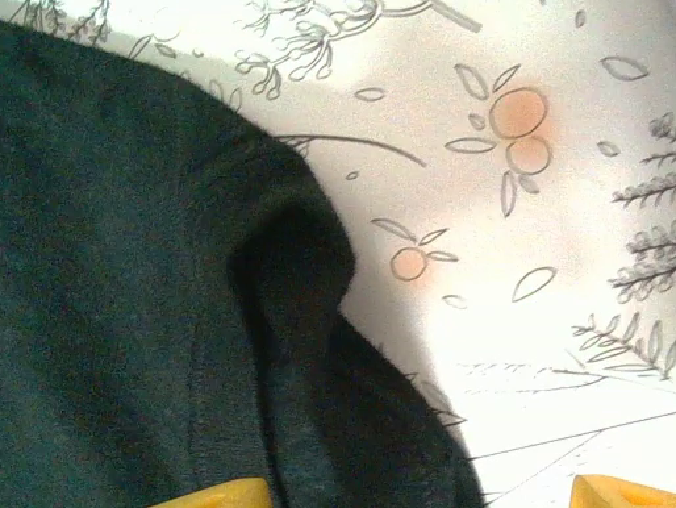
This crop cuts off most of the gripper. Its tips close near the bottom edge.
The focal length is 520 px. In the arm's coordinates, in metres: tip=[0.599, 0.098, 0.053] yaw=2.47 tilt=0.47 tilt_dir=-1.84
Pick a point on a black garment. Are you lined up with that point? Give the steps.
Black garment: at (175, 354)
Spot straight below the gripper: (442, 456)
Error right in the picture ≈ -0.068 m
Error up in the picture ≈ 0.024 m
Picture right, in the arm's axes = (cos(yaw), sin(yaw)) = (cos(2.47), sin(2.47)) = (-0.783, 0.622)
Picture up, in the arm's axes = (-sin(yaw), cos(yaw)) = (-0.622, -0.783)
Move = error right × picture right + error up × picture up = -0.068 × (-0.783, 0.622) + 0.024 × (-0.622, -0.783) = (0.038, -0.061) m
Target = tip + move = (0.599, 0.098) + (0.038, -0.061) = (0.637, 0.037) m
Distance to move = √(0.038² + (-0.061)²) = 0.072 m
Lined up (within 0.02 m)? 0.072 ≥ 0.02, so no
